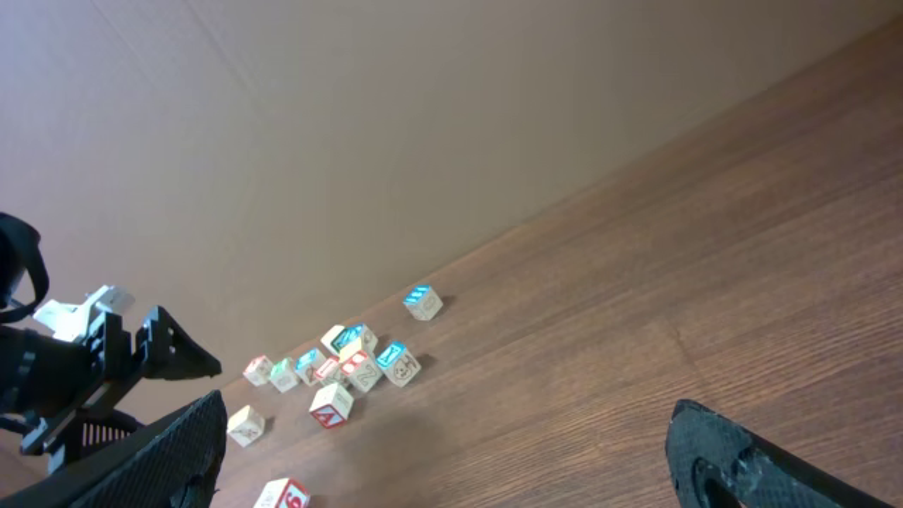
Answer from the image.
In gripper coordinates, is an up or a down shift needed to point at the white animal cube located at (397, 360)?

To aim directly at the white animal cube located at (397, 360), the end effector must shift, in its own frame, down.

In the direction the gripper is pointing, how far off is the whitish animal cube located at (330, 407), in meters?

0.286 m along the approach axis.

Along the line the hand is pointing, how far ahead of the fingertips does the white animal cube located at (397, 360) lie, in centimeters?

Something like 30.1 cm.

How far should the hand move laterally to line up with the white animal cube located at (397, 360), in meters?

Just about 0.052 m left.

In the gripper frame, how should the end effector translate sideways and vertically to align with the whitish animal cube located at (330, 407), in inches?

The sideways and vertical offset from the gripper's axis to the whitish animal cube located at (330, 407) is 4.7 in left and 10.4 in down.

